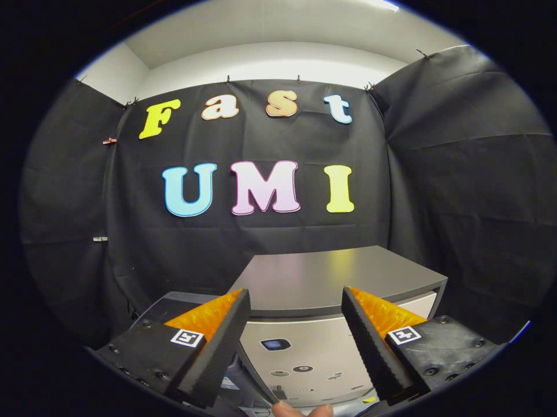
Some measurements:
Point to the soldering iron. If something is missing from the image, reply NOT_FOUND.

NOT_FOUND

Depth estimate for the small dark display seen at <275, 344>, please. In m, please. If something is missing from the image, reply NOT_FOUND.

0.24

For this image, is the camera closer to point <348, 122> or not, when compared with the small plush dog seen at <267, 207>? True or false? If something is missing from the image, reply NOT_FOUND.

NOT_FOUND

